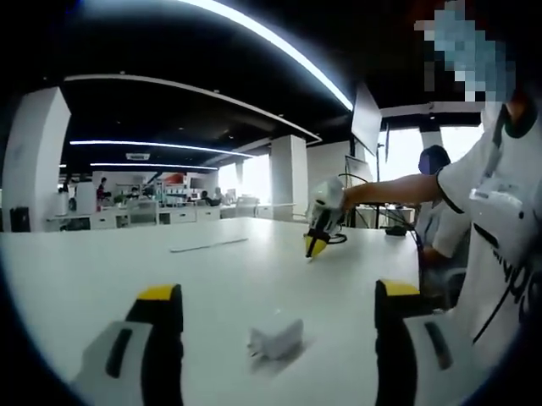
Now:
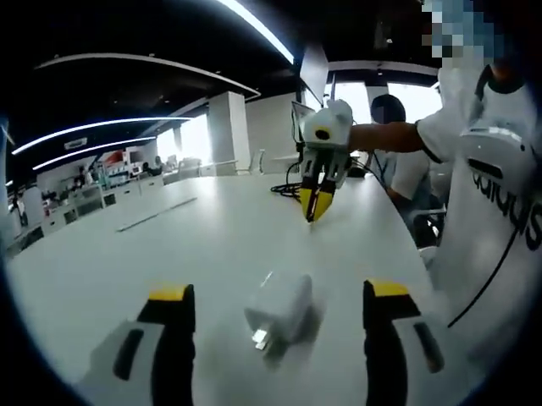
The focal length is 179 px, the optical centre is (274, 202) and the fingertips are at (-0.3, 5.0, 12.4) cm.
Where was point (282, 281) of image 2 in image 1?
[281, 317]
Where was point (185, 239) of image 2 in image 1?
[228, 273]
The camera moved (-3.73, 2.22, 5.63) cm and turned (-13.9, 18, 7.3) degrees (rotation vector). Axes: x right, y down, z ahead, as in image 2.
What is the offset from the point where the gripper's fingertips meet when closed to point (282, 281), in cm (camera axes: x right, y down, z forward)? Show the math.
Same point in image 1: (281, 317)
Lens distortion: too large to triangulate
Depth ~ 11.4 cm
Right of the camera ~ 0.5 cm
Down from the camera ~ 5.4 cm
Offset = (right, down, depth) - fingertips = (0.5, 5.4, 11.4) - (-0.3, 5.0, 12.4) = (0.8, 0.4, -1.0) cm
Between the fingers? yes
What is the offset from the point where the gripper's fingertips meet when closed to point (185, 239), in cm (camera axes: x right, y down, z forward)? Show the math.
Same point in image 1: (228, 273)
Lens distortion: too large to triangulate
Depth ~ 27.5 cm
Right of the camera ~ -15.4 cm
Down from the camera ~ 6.4 cm
Offset = (right, down, depth) - fingertips = (-15.4, 6.4, 27.5) - (-0.3, 5.0, 12.4) = (-15.1, 1.4, 15.1) cm
Between the fingers? no
